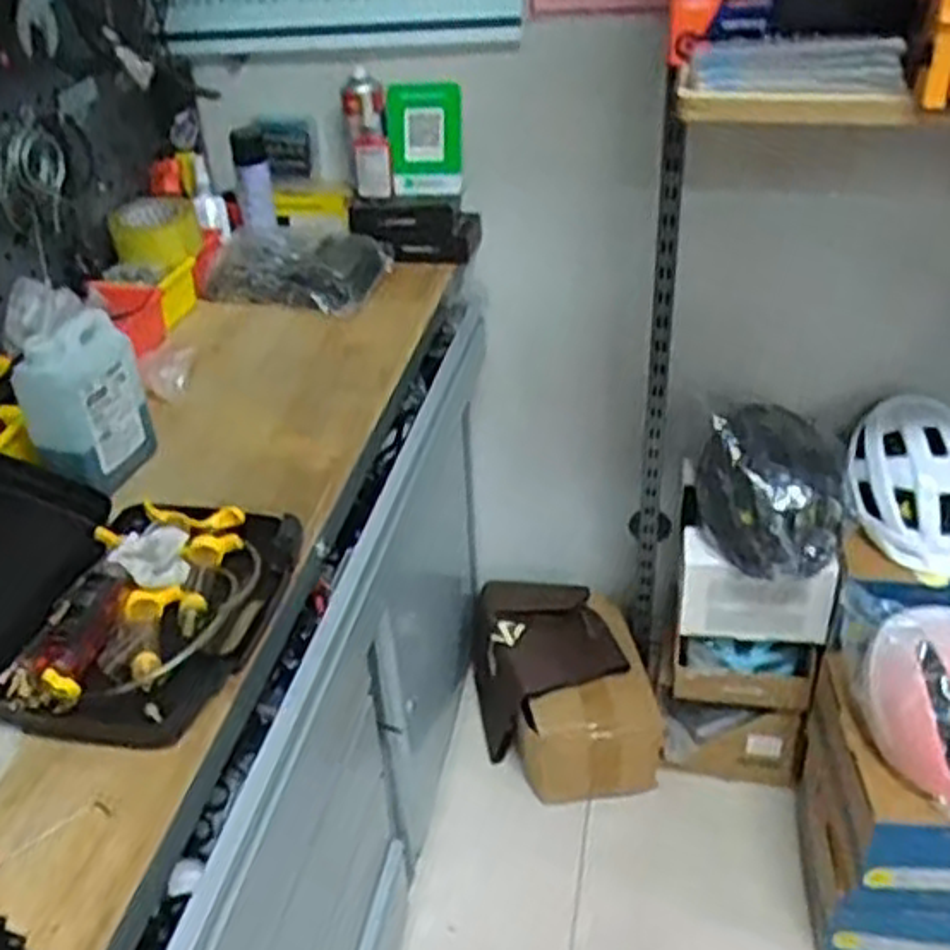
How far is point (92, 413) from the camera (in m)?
1.019
